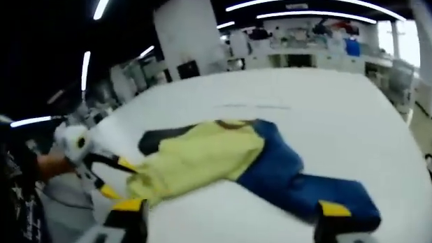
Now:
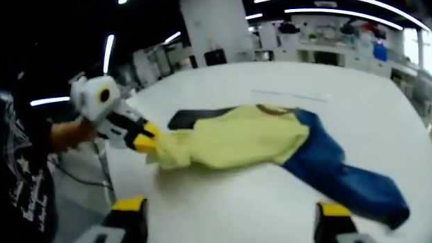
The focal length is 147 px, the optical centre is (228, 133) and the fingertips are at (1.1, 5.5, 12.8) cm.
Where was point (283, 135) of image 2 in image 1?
[237, 151]
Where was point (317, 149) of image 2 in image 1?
[270, 161]
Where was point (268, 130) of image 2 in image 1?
[225, 146]
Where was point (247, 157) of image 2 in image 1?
[205, 175]
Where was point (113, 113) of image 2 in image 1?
[89, 154]
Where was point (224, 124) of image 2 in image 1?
[186, 143]
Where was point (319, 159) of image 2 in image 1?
[271, 172]
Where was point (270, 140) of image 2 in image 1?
[226, 156]
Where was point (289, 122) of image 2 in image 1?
[247, 135]
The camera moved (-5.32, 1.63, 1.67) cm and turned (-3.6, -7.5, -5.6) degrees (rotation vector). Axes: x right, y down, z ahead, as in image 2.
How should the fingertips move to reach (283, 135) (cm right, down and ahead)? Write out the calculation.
Match in image 1: (237, 151)
Lens distortion: small
Without the rotation = (237, 151) rotated by (3.6, 7.5, 5.6) degrees = (255, 144)
Parallax in x = 255 - 283 = -28 px
Pixels from centre = 255 - 228 = 27 px
Depth = (focal length * move right - pixels from centre * move ahead) / parallax = (147 * (-5.32) - 27 * 1.67) / (-28) = (-782.04 - 45.09) / (-28) = -827.13 / (-28) = 29.5 cm
Right of the camera: about 11.6 cm
Down from the camera: about 0.5 cm
Offset = (right, down, depth) - fingertips = (11.6, 0.5, 29.5) - (1.1, 5.5, 12.8) = (10.5, -5.0, 16.7) cm
Would the fingertips close on that exact spot? no
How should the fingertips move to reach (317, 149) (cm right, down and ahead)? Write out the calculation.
Match in image 1: (270, 161)
Lens distortion: too large to triangulate
Depth by eye: about 22.7 cm
Right of the camera: about 15.9 cm
Down from the camera: about 2.8 cm
Offset = (right, down, depth) - fingertips = (15.9, 2.8, 22.7) - (1.1, 5.5, 12.8) = (14.8, -2.7, 9.9) cm
Would the fingertips close on that exact spot? no
